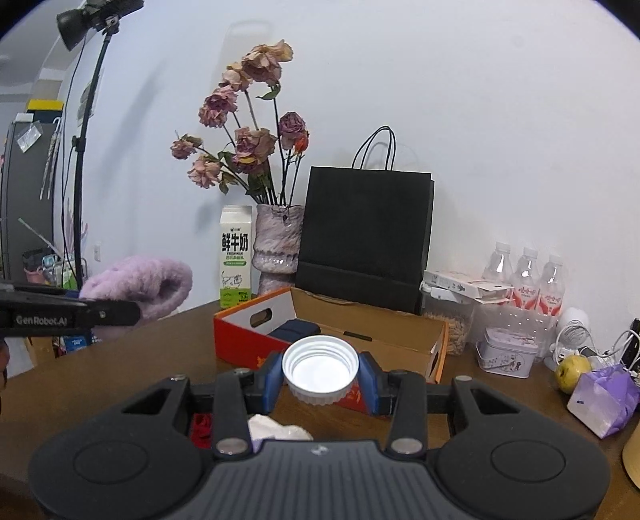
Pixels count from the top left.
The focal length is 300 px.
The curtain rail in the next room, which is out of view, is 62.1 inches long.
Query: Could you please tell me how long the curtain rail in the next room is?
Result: 62.1 inches
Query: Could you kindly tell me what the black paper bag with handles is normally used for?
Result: Carrying shopping or gifts
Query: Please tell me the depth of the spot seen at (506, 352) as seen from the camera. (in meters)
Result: 0.443 meters.
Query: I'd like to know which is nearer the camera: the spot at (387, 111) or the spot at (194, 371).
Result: The spot at (194, 371).
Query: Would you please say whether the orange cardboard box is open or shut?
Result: It is open
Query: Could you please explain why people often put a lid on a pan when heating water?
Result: A lid keeps the heat in, so the water boils sooner.
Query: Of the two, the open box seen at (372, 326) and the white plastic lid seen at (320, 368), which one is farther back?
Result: The open box.
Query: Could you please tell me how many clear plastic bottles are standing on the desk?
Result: Three bottles
